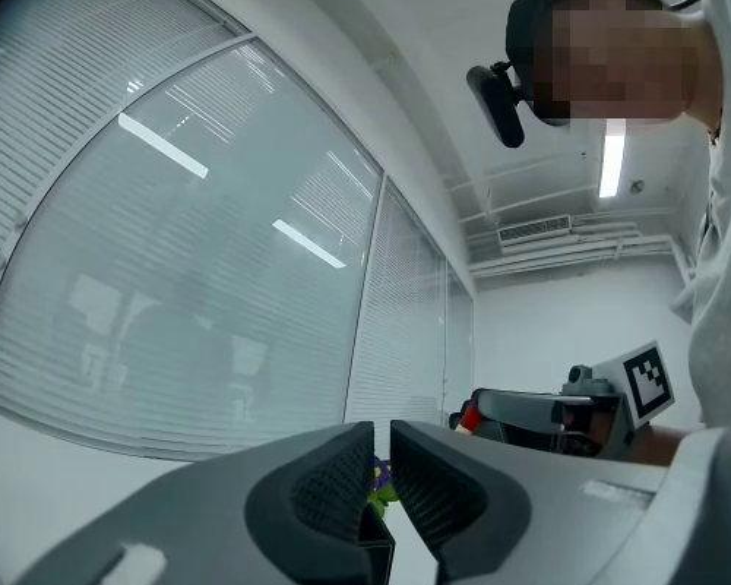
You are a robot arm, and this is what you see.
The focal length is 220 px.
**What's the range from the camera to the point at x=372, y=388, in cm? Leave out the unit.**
94.2

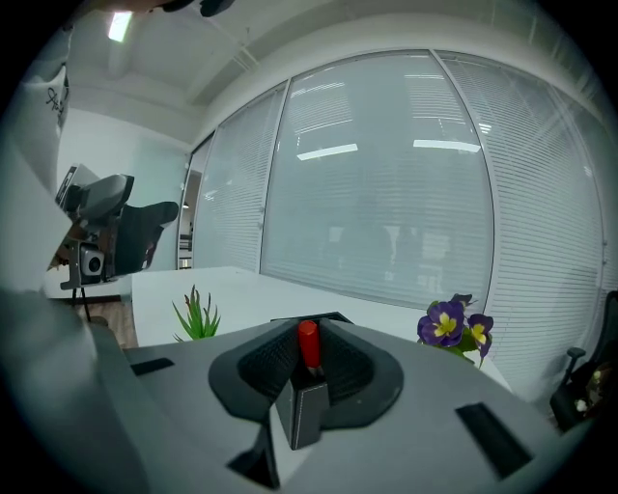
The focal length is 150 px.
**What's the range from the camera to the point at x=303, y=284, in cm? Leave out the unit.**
69.5

